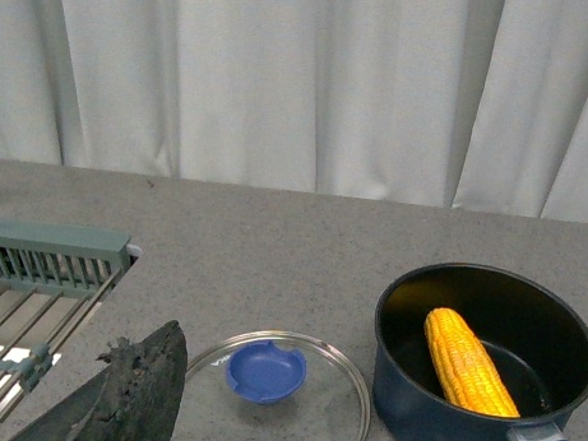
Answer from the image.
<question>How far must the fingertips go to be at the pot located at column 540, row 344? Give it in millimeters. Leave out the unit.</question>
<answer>386</answer>
